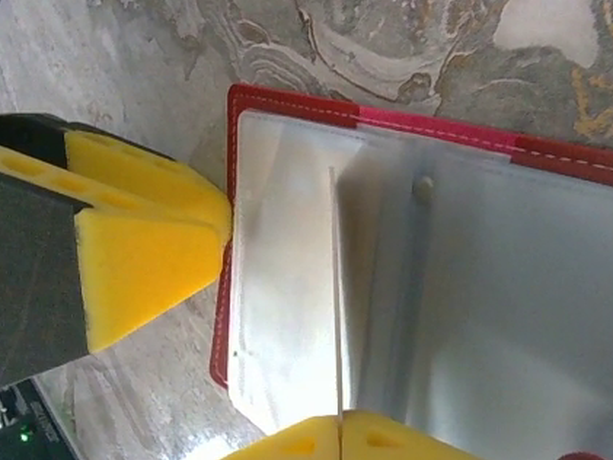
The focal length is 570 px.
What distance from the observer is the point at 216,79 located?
0.19m

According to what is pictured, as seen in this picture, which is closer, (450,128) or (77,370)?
(450,128)

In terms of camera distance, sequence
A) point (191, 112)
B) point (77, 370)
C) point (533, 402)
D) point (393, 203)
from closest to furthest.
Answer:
point (533, 402) < point (393, 203) < point (191, 112) < point (77, 370)

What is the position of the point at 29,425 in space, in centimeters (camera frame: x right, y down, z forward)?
(-19.8, 14.0, 41.5)

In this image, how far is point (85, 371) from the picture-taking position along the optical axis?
0.34 m

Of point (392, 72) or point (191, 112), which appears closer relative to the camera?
point (392, 72)

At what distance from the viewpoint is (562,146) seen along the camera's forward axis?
10.3cm

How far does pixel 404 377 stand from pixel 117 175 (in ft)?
0.37

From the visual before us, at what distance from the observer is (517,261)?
0.11 m

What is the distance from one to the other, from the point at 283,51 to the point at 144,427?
20.3 cm

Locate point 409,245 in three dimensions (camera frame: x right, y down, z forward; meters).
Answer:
(0.024, 0.004, 0.131)

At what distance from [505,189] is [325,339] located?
0.212 ft

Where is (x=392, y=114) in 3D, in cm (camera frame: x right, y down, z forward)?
(2.1, -2.8, 13.4)

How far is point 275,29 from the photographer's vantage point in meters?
0.16

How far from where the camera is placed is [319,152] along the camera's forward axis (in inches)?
5.78

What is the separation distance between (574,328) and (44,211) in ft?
0.37

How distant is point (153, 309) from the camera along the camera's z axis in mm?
146

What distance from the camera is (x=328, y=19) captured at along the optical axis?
0.15m

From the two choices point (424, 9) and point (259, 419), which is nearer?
point (424, 9)

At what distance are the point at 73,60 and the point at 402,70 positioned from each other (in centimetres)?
21.1

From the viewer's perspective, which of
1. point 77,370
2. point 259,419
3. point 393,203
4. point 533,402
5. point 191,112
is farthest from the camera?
point 77,370

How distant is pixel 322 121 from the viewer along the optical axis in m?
0.15

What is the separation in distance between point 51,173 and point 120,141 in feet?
0.20
